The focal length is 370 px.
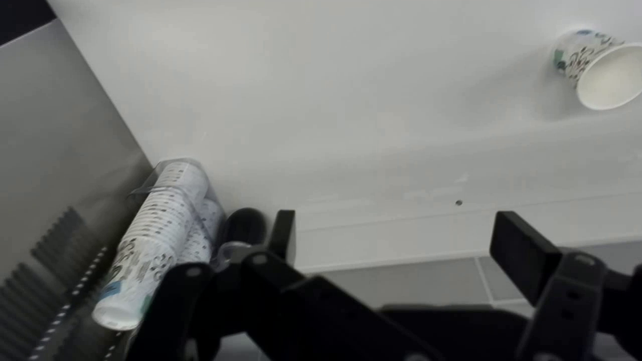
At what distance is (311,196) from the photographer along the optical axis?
761mm

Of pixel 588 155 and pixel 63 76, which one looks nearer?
pixel 63 76

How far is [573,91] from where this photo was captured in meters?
0.588

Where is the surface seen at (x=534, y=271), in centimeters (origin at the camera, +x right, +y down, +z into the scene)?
(7.3, 3.1, 12.8)

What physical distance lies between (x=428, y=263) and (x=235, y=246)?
1.294 feet

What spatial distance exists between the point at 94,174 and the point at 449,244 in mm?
676

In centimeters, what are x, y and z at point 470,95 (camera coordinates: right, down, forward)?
(23.9, -14.0, 59.8)

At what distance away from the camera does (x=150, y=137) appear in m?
0.690

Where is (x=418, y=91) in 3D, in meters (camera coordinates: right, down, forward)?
(0.154, -0.148, 0.600)

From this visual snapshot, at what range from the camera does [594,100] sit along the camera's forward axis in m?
0.553

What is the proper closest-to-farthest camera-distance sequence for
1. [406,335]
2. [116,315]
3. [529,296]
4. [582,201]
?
[406,335] → [529,296] → [116,315] → [582,201]

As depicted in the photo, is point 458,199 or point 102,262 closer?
point 102,262

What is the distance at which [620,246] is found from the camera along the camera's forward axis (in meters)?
0.718

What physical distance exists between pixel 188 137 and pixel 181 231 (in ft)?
0.584

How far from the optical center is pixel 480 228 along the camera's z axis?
773mm

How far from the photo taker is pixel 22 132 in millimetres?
476

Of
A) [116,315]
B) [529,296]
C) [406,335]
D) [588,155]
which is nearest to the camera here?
[406,335]

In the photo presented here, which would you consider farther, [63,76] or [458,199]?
[458,199]

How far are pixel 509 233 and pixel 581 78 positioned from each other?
505 millimetres

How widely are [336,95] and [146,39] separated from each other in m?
0.309

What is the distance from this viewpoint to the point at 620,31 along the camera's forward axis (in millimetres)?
532

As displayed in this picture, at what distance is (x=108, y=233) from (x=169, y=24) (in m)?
0.347

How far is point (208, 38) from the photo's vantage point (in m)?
0.565
